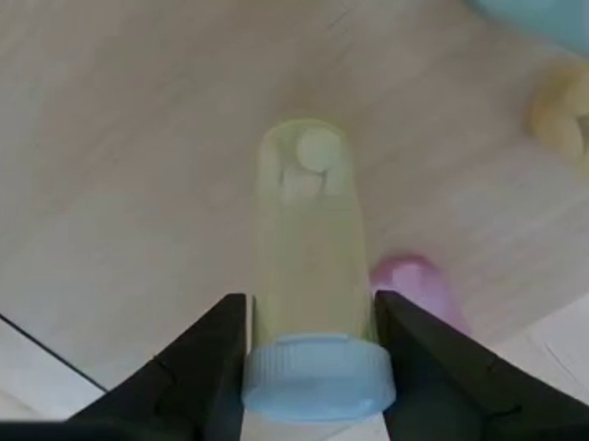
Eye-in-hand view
distance camera to pixel column 164, row 244 ... 0.145 meters.
3D distance between pixel column 414, row 94 and pixel column 164, row 244 ... 0.077 meters.
depth gap pixel column 227, row 195 vs pixel column 310, row 268 ... 0.044 meters.
